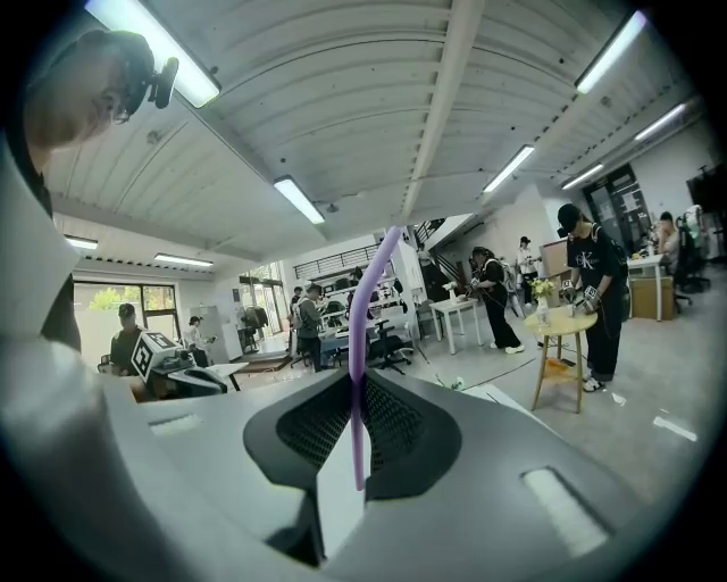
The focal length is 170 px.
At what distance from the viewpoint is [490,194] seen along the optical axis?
306.5 cm

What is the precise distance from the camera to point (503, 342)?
194.7 cm

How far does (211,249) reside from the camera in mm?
2663

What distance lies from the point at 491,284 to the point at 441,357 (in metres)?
1.266

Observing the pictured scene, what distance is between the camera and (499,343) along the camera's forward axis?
2008mm

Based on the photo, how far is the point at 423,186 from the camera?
2743mm

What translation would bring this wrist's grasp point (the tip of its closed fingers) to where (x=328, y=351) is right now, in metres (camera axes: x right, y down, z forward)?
(-0.543, 1.069, 2.779)

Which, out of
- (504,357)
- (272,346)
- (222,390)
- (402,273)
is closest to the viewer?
(222,390)

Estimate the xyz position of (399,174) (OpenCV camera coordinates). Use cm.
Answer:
(59.1, -171.5, 230.0)

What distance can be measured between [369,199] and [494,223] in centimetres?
380.4

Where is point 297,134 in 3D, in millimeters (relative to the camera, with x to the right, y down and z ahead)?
(-605, -1469, 1273)

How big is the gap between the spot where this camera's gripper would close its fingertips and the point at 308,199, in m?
2.258

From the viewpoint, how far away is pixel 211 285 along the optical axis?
162.51 inches

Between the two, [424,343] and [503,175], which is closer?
[503,175]

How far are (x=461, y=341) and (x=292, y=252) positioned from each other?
13.630ft

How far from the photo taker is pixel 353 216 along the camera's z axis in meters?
3.447

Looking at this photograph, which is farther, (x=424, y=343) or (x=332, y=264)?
(x=332, y=264)

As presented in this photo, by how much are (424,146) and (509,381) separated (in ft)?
9.218

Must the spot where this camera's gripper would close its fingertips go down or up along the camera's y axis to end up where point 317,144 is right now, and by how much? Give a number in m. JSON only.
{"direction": "up", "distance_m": 1.556}

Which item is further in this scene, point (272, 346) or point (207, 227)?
point (272, 346)

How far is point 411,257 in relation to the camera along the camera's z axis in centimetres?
534.2

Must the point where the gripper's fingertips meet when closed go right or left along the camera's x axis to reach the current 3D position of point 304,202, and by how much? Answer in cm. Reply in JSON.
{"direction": "left", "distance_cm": 68.4}

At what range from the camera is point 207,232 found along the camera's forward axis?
2320mm

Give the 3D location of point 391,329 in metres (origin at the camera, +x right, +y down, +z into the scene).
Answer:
(0.401, 0.534, 2.168)

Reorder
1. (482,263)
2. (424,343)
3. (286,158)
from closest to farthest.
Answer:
1. (286,158)
2. (482,263)
3. (424,343)

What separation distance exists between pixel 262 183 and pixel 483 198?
4503 millimetres

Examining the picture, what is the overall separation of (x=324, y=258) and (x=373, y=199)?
2574 millimetres
